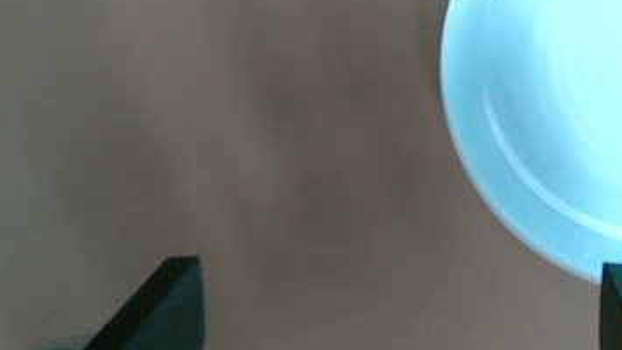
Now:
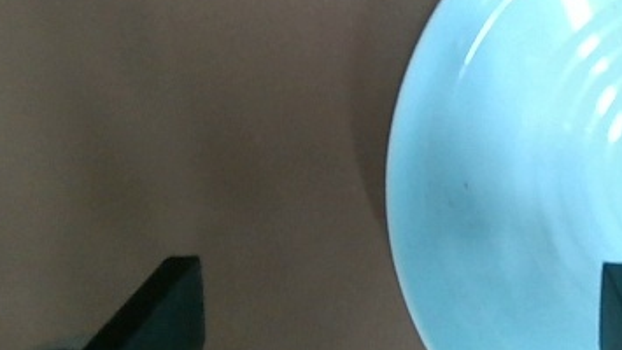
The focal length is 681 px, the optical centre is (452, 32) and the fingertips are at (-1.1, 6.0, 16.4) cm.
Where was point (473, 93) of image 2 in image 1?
[501, 13]
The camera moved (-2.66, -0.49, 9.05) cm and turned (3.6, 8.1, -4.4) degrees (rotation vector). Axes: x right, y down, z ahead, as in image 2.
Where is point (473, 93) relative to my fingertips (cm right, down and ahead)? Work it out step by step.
In image 1: (501, 13)
Lens distortion: small
Corrected for the turn = (501, 13) rotated by (-3.6, -8.1, 4.4) degrees = (404, 56)
Disparity in x = 404 - 473 = -69 px
Pixels from centre = 404 - 452 = -48 px
Depth = (focal length * move right - pixels from centre * move ahead) / disparity = (681 * (-2.66) - (-48) * 9.05) / (-69) = (-1811.46 - (-434.4)) / (-69) = -1377.06 / (-69) = 20.0 cm
Right of the camera = (x - centre x) * depth / focal length = (473 - 452) * 20.0 / 681 = 0.6 cm
Down from the camera = (y - centre y) * depth / focal length = (93 - 32) * 20.0 / 681 = 1.8 cm
From the fingertips = (right, down, depth) - fingertips = (0.6, 1.8, 20.0) - (-1.1, 6.0, 16.4) = (1.7, -4.2, 3.6) cm
Would the fingertips close on that exact spot? no
